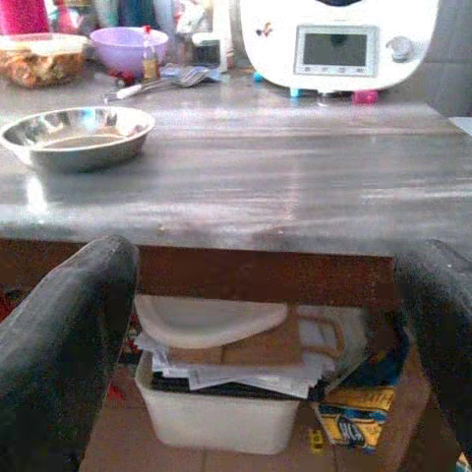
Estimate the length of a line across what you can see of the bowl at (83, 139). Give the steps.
True span ~ 12.3 cm
Endpoints: (1, 144), (146, 136)
Span in the image = sqrt((146 - 1)**2 + (144 - 136)**2) = 145 px
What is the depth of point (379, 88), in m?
0.58
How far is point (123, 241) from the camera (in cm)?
9.4
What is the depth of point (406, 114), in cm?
53.8
